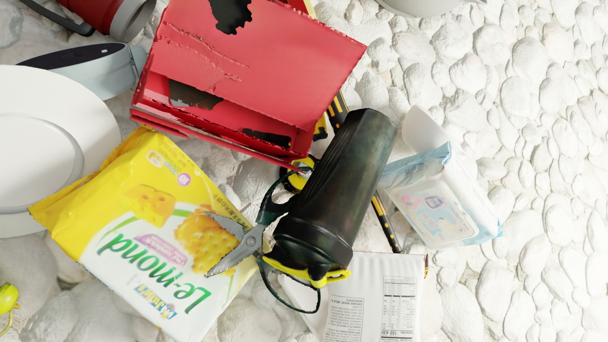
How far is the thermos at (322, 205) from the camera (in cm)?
52.9
